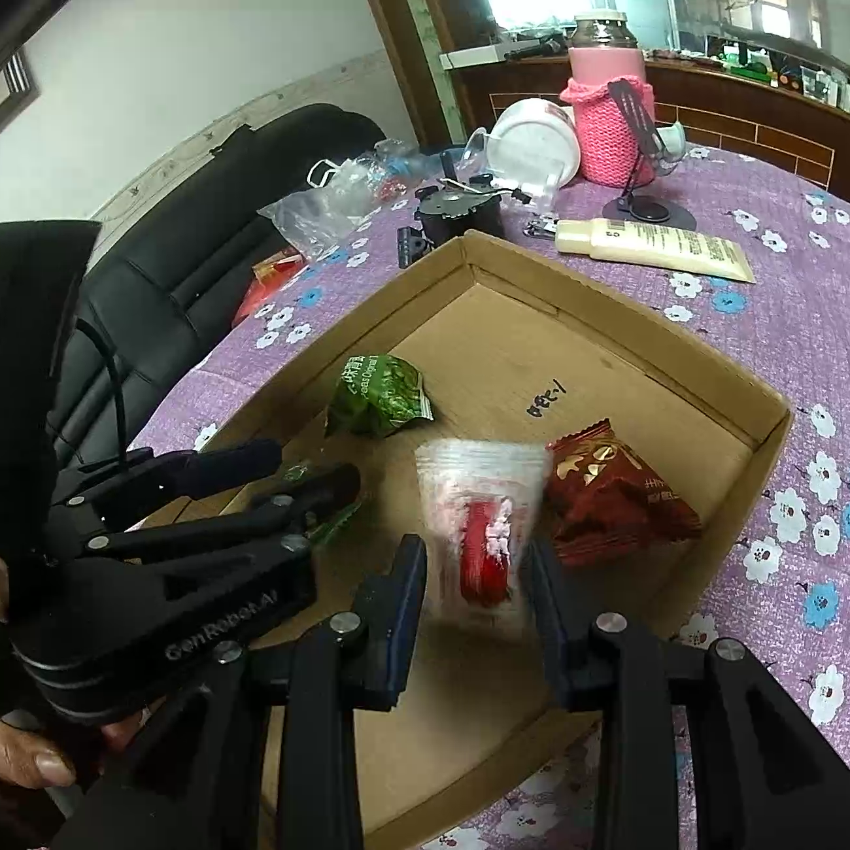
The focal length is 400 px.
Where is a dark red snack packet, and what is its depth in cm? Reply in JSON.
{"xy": [612, 503], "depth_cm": 12.3}
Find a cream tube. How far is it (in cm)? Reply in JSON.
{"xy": [637, 243], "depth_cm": 22.6}
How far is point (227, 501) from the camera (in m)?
0.205
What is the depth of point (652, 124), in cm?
22.3
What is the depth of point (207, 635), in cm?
6.4
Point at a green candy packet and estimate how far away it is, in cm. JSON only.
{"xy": [380, 397], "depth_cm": 16.9}
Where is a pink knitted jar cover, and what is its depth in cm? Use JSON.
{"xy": [605, 140], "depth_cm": 26.6}
